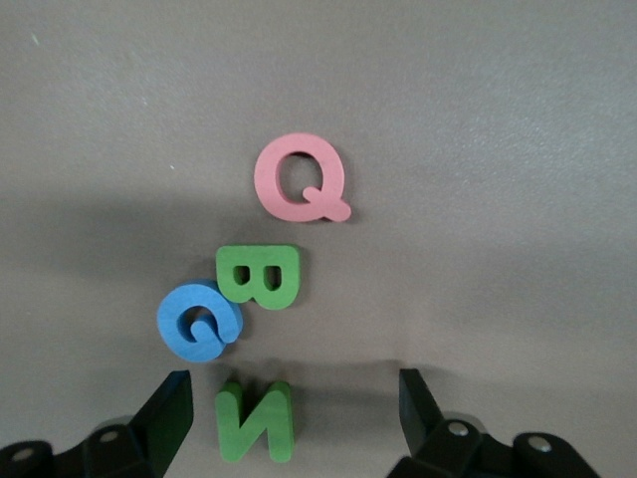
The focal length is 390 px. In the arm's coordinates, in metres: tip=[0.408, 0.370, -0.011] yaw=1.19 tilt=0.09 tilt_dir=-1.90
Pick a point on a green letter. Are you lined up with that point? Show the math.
Green letter: pixel (271, 415)
Going straight down, the gripper lands at: (295, 380)
Error right in the image ≈ -0.008 m
Error up in the image ≈ -0.007 m
Image right, in the arm's axes = (cos(yaw), sin(yaw)) = (cos(1.19), sin(1.19)) = (0.372, 0.928)
Image up, in the arm's axes = (-sin(yaw), cos(yaw)) = (-0.928, 0.372)
Move = error right × image right + error up × image up = -0.008 × (0.372, 0.928) + (-0.007) × (-0.928, 0.372) = (0.004, -0.010) m
Target = tip + move = (0.408, 0.370) + (0.004, -0.010) = (0.412, 0.360) m
Distance to move = √(0.004² + (-0.010)²) = 0.011 m
Lined up (within 0.02 m)? 0.011 < 0.02, so yes
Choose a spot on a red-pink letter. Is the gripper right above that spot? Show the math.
Red-pink letter: pixel (325, 203)
Going straight down, the gripper lands at: (295, 380)
Error right in the image ≈ 0.015 m
Error up in the image ≈ 0.075 m
Image right, in the arm's axes = (cos(yaw), sin(yaw)) = (cos(1.19), sin(1.19)) = (0.372, 0.928)
Image up, in the arm's axes = (-sin(yaw), cos(yaw)) = (-0.928, 0.372)
Move = error right × image right + error up × image up = 0.015 × (0.372, 0.928) + 0.075 × (-0.928, 0.372) = (-0.064, 0.042) m
Target = tip + move = (0.408, 0.370) + (-0.064, 0.042) = (0.344, 0.412) m
Distance to move = √((-0.064)² + 0.042²) = 0.077 m
Lined up (within 0.02 m)? 0.077 ≥ 0.02, so no
